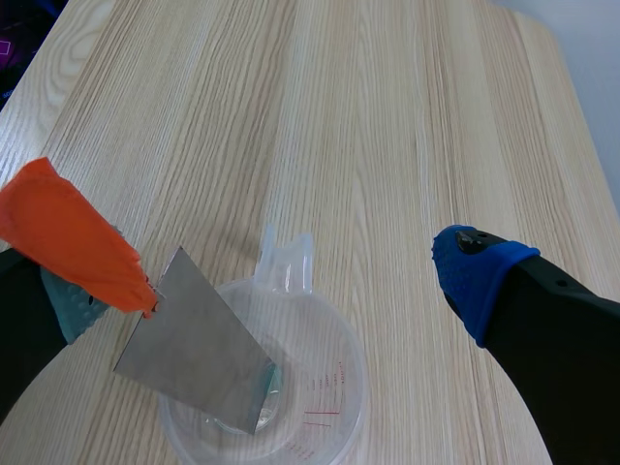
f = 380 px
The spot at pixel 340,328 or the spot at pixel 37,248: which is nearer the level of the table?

The spot at pixel 340,328.

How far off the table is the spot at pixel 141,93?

0.0 cm.

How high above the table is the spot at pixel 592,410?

21.4 cm.

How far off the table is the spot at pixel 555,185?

0.0 cm.

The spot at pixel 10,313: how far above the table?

18.2 cm.

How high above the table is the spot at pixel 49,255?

18.7 cm.

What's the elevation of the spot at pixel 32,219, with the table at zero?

19.2 cm.

